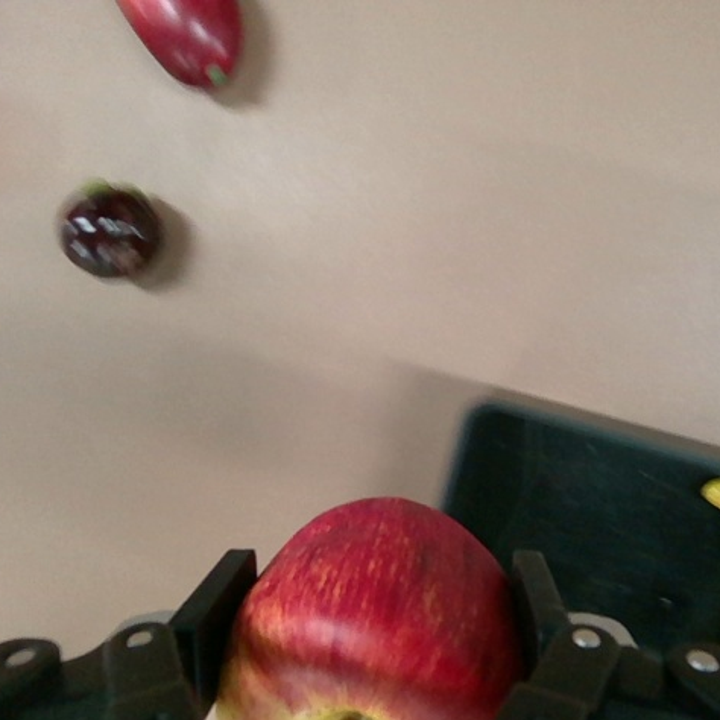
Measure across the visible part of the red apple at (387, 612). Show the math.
Actual size ~ 6.1 cm
Opposite edges: (239, 612), (512, 612)
Size in pixels = 512 - 239 = 273 px
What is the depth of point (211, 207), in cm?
39.7
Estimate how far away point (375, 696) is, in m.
0.113
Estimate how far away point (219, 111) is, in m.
0.389
